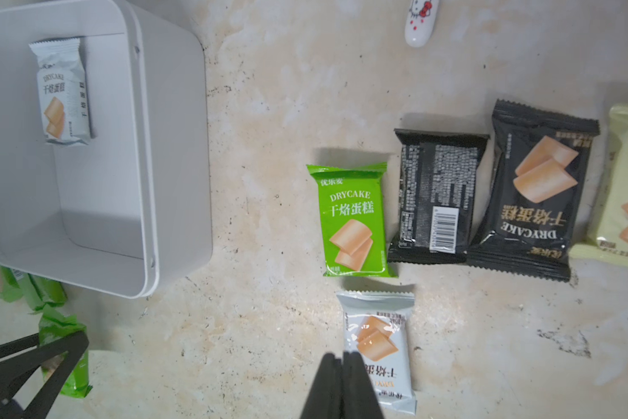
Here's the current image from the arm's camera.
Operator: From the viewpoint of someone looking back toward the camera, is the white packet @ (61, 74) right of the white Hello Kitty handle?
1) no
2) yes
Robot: 2)
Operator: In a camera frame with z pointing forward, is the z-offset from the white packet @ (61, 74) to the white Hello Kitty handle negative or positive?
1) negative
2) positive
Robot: 1)
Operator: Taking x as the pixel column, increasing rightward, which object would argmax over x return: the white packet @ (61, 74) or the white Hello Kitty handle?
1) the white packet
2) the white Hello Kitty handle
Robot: 2)
